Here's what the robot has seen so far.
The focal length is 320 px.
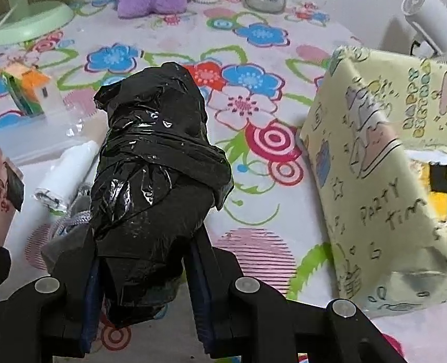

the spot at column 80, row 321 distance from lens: 2.7 inches
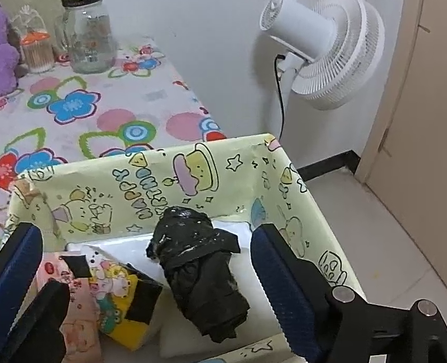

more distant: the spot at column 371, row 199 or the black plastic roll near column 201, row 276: the spot at column 371, row 199
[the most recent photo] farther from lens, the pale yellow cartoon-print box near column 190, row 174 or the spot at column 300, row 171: the spot at column 300, row 171
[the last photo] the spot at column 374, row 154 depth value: 50.0 inches
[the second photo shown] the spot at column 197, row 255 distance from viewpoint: 8.1 inches
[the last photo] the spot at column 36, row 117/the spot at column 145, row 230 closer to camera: the spot at column 145, row 230
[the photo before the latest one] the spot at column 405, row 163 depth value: 5.1 inches
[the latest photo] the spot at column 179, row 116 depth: 16.8 inches
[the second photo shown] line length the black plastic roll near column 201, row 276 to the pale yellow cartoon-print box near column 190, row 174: 3.1 inches
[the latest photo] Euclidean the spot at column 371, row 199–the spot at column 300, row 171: 14.7 inches
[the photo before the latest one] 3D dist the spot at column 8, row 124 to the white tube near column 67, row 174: 5.0 inches
